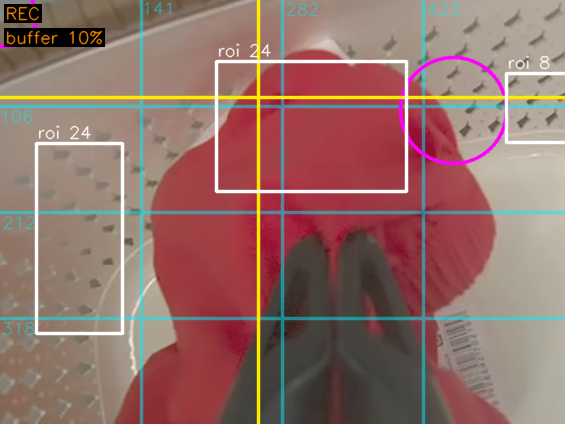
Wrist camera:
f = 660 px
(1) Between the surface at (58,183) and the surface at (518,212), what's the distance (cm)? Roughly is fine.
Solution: 19 centimeters
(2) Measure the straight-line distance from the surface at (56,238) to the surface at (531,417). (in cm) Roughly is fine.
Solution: 20 centimeters
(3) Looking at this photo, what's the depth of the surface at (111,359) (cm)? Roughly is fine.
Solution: 26 centimeters
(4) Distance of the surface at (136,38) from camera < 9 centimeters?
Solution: nope
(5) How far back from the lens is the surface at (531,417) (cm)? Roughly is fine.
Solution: 27 centimeters
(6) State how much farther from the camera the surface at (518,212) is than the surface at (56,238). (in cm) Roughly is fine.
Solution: 6 centimeters
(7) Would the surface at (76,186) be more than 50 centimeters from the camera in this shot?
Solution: nope
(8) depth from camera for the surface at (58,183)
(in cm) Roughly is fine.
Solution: 21 centimeters
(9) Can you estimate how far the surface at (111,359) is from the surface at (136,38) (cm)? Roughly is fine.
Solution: 14 centimeters
